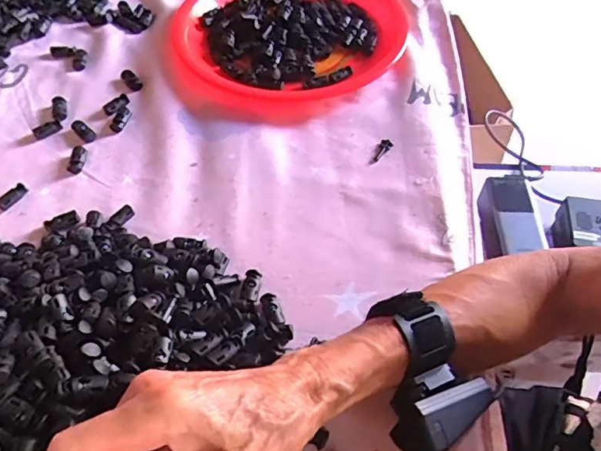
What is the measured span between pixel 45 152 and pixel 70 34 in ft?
0.605

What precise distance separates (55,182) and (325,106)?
10.56 inches

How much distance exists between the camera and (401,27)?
569 mm

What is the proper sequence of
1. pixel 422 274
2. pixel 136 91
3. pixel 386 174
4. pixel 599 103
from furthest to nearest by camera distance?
pixel 599 103 > pixel 136 91 > pixel 386 174 > pixel 422 274

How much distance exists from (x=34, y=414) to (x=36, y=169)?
263 mm

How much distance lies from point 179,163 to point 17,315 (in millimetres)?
194

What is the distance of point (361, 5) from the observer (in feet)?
2.015

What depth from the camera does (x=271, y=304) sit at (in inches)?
15.31

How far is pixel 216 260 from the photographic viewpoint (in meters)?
0.409

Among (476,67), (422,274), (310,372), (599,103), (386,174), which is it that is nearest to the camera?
(310,372)

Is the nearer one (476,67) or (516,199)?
(516,199)

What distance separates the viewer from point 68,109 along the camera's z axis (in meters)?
0.528

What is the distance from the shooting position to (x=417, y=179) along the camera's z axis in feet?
1.507

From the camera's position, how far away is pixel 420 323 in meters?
0.306

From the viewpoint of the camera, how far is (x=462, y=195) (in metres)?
0.464

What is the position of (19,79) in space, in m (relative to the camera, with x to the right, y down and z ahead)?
(-0.304, -0.158, 0.560)

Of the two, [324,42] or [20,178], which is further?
[324,42]

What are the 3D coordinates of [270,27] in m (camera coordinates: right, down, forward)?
(-0.034, -0.228, 0.582)

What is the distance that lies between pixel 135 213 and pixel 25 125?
0.173 m

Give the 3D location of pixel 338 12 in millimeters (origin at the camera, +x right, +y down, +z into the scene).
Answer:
(47, -259, 610)

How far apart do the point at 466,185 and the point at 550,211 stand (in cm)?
21.7

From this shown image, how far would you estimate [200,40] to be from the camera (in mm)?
576

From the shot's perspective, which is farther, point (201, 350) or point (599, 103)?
point (599, 103)
